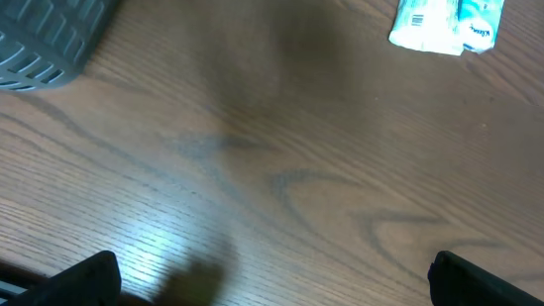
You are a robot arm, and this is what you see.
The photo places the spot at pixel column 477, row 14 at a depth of 37 cm.
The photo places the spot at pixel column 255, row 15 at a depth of 34 cm.
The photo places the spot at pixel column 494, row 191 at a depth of 40 cm.
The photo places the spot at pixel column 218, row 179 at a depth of 33 cm.
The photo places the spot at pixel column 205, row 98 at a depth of 33 cm.
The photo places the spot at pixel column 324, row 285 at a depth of 34 cm.
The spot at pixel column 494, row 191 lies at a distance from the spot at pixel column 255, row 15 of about 36 cm.
